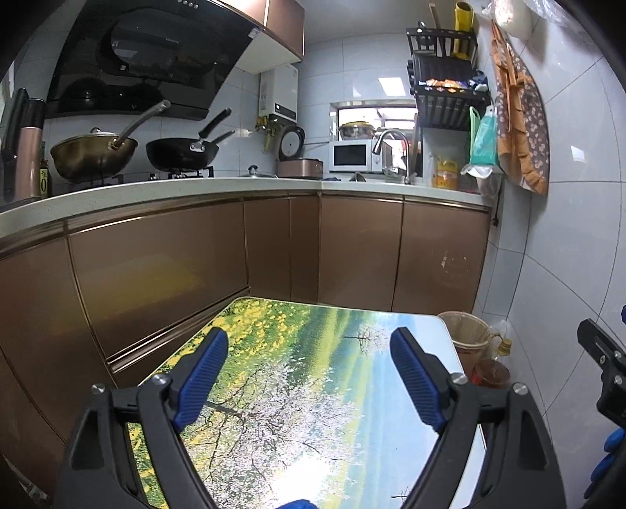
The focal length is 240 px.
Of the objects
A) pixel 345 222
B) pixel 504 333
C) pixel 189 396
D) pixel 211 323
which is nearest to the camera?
pixel 189 396

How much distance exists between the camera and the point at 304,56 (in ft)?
5.048

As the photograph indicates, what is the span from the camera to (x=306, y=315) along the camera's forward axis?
607 mm

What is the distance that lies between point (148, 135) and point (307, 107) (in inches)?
52.03

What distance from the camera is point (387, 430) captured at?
0.276 meters

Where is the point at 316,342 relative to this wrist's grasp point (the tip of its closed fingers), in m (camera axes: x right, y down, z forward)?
(0.014, 0.135, 0.369)

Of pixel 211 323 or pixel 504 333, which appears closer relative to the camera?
pixel 211 323

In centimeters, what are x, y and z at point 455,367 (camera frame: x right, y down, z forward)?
(28.9, 20.6, 38.2)

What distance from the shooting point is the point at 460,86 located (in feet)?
2.505

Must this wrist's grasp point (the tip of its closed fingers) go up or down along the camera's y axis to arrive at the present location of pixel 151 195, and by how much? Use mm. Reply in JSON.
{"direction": "up", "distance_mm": 194}

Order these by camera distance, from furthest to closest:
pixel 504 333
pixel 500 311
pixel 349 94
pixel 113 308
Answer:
pixel 349 94, pixel 500 311, pixel 504 333, pixel 113 308

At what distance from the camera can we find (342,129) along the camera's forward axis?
164.8 centimetres

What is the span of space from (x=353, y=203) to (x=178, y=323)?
3.232 feet

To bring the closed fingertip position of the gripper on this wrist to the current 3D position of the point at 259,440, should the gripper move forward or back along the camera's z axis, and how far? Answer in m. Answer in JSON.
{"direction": "forward", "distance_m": 0.132}

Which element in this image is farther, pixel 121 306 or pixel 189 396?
pixel 121 306

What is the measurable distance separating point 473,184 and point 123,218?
1619mm

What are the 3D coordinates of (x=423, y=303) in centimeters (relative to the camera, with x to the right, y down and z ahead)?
(60.7, 21.2, 117.4)

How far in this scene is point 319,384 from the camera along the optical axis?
378 millimetres

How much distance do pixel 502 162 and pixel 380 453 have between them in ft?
3.168

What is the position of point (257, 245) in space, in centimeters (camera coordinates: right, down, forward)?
(-19.5, -6.6, 87.5)

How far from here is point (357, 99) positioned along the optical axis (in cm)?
151.6

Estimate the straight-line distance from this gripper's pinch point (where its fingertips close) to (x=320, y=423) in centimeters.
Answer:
26.1

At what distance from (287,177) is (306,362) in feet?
4.689

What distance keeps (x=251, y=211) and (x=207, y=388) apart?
0.781 meters

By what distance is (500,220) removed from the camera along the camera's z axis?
30.11 inches

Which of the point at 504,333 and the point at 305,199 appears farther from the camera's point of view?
the point at 305,199

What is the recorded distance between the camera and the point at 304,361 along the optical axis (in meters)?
0.438
